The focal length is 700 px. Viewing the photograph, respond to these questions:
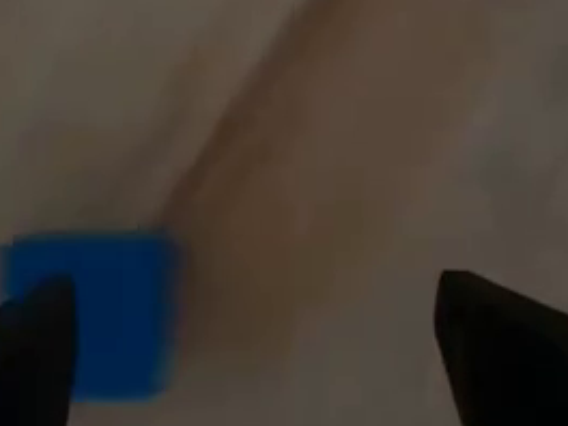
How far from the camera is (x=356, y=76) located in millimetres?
160

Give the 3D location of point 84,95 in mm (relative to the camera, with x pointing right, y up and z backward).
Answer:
(-46, 27, -155)

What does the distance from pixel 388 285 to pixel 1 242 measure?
9.0cm

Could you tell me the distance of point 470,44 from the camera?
16.2 centimetres

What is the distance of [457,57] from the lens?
16.2cm

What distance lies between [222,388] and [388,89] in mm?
79

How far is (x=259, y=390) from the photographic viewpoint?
6.47 inches

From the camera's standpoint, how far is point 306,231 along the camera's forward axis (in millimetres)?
162

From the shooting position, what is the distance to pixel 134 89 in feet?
0.511

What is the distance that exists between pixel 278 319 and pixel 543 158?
0.231 feet

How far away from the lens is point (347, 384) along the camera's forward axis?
166mm

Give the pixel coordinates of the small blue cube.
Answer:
[89,310]

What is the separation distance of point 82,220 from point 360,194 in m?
0.064

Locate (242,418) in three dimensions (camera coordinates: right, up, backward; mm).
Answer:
(-10, -48, -165)

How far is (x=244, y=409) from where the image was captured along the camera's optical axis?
0.164 metres
